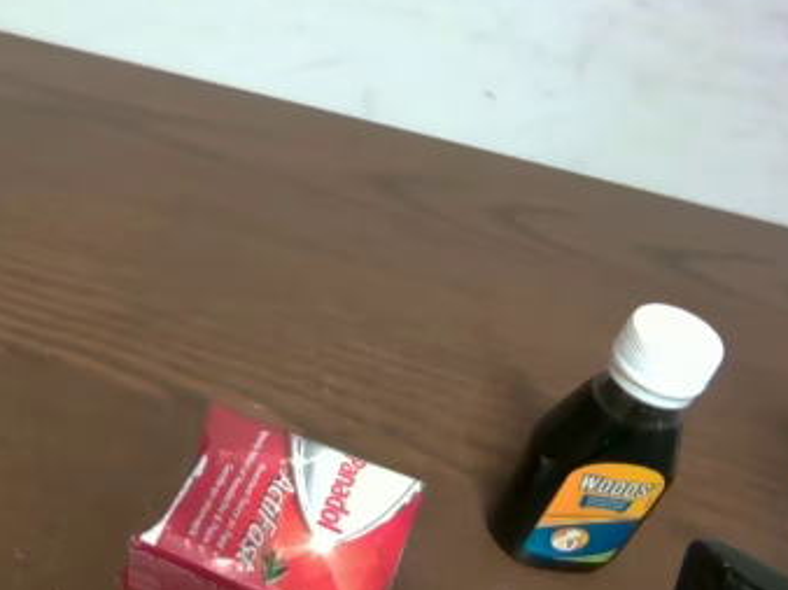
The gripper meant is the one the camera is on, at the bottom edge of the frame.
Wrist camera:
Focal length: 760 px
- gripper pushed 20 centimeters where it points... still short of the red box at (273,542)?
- no
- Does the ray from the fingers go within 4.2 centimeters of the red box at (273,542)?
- no
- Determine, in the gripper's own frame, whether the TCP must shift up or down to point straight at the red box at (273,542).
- down
